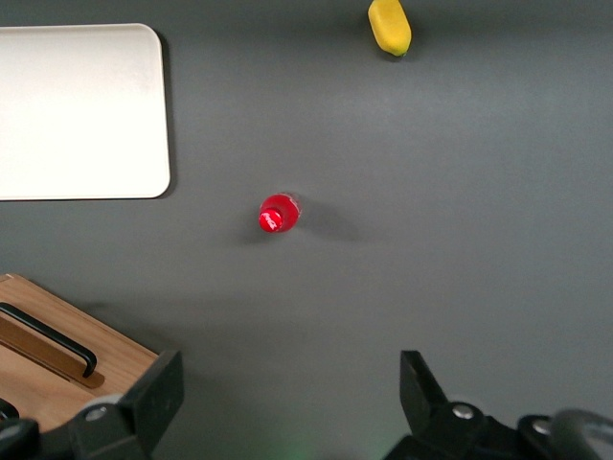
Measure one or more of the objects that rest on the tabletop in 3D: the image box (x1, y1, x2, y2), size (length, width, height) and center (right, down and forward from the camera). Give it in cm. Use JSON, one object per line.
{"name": "red bottle", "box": [260, 193, 302, 233], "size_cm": [5.0, 4.6, 16.0], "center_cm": [-3.3, -3.0, 53.6]}

